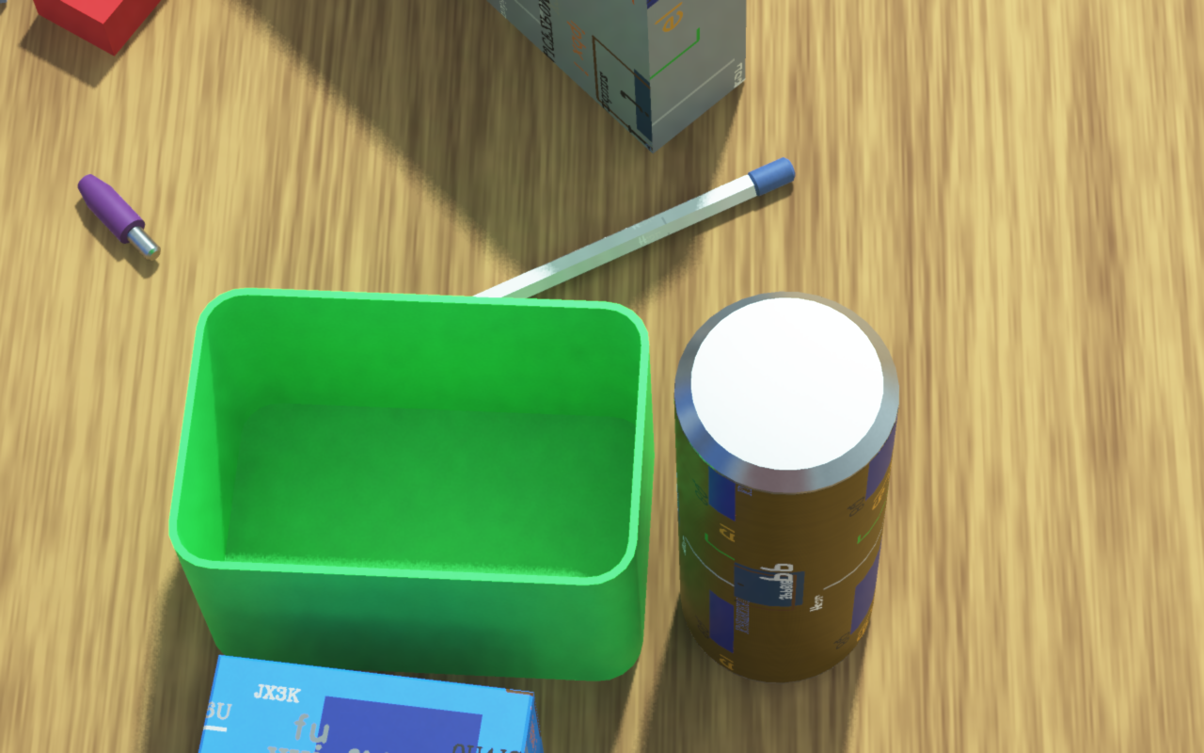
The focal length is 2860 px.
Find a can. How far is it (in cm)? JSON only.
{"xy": [782, 482], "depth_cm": 66.2}
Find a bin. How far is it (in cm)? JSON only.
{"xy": [419, 482], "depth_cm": 80.7}
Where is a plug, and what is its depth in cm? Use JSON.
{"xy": [118, 216], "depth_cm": 84.3}
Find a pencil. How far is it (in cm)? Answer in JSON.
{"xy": [646, 232], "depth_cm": 83.6}
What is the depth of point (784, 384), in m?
0.671
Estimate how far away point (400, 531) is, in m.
0.801
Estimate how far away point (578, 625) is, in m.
0.746
